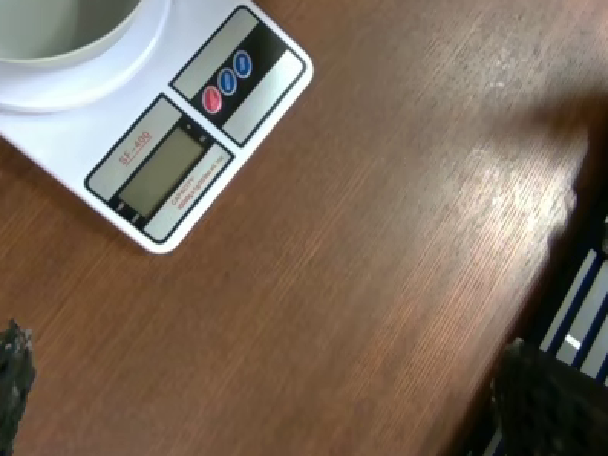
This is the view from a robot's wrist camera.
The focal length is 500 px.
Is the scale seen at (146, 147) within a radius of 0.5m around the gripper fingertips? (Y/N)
Y
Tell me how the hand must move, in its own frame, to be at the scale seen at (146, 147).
left 0.071m / down 0.030m / forward 0.191m
